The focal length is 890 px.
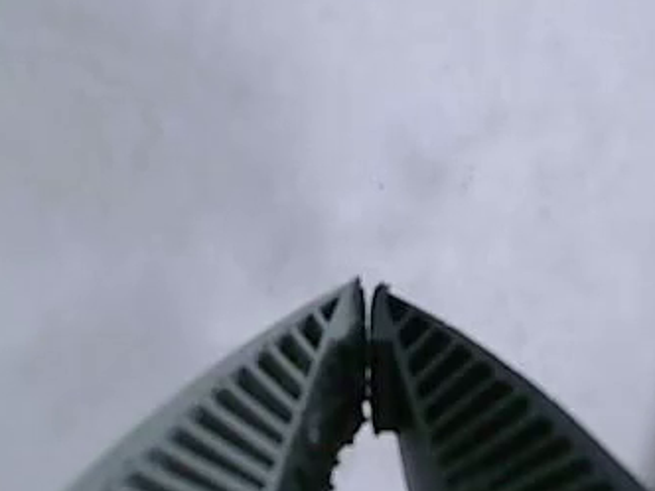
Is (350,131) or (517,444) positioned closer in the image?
(517,444)

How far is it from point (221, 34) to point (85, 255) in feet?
0.143

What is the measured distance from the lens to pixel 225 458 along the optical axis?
9.4 cm

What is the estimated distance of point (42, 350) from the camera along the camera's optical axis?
6.16 inches

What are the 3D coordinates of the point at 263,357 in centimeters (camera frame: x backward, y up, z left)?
(-10.9, -1.3, 0.7)

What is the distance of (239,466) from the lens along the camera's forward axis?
93 mm

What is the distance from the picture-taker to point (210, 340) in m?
0.156

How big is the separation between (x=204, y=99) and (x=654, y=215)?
0.268 feet

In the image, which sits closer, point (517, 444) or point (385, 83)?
point (517, 444)

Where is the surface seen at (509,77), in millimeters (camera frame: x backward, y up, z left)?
(-153, 29, -32)

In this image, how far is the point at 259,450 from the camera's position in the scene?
0.313 feet

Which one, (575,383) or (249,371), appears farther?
(575,383)

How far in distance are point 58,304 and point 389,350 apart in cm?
6.7

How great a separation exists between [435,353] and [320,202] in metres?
0.048

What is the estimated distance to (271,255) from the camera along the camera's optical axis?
0.155m

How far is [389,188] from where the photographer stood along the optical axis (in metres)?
0.154

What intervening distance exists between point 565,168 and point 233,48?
6.2 centimetres

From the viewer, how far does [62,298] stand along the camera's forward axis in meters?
0.156

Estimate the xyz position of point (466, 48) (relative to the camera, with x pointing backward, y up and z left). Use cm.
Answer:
(-15.3, 3.5, -2.4)

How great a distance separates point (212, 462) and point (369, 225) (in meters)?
0.069

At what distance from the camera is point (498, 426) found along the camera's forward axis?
9.8 cm
